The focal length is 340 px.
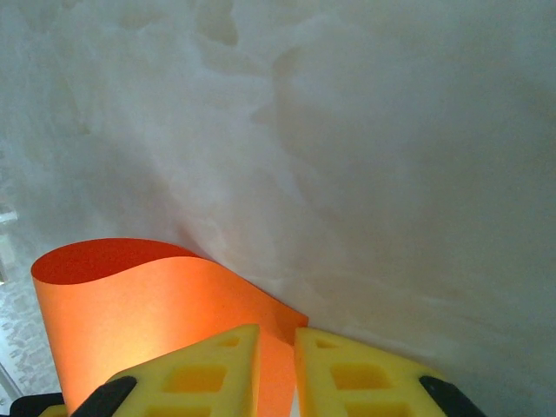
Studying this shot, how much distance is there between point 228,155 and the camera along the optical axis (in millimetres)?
90

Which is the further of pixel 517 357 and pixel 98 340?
pixel 98 340

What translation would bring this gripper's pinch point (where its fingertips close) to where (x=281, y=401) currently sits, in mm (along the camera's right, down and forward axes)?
(0, 19, 4)

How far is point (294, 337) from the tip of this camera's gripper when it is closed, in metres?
0.007

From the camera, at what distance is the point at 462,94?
0.05 meters

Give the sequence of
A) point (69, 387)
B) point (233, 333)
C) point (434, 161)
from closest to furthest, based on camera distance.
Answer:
point (434, 161), point (233, 333), point (69, 387)

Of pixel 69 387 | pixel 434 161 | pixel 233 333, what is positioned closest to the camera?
pixel 434 161

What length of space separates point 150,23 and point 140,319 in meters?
0.08

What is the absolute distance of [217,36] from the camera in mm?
81

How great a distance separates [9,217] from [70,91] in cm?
16.9

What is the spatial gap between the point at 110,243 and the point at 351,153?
0.262ft

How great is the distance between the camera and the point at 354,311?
0.08 m

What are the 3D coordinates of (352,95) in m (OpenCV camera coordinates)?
(0.014, -0.022, 0.065)

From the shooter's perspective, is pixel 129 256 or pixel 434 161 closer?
pixel 434 161

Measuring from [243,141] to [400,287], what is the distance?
5.0cm

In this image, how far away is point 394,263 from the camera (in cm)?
6.9

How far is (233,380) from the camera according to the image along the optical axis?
0.06m

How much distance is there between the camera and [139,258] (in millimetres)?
99

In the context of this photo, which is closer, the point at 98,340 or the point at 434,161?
the point at 434,161

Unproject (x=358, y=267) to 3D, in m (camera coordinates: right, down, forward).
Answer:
(0.018, 0.012, 0.075)

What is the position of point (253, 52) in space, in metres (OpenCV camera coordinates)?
(-0.006, -0.036, 0.076)

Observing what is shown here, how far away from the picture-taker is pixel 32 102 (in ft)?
0.53

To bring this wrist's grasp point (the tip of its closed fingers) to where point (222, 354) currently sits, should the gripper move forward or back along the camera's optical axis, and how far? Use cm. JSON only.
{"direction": "back", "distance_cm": 2.1}

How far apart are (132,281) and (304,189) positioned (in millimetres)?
56

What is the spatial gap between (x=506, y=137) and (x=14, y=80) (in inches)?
8.30

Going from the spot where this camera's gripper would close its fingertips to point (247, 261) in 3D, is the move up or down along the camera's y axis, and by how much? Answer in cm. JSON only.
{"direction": "up", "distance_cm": 2.1}

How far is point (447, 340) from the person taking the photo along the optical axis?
0.07 metres
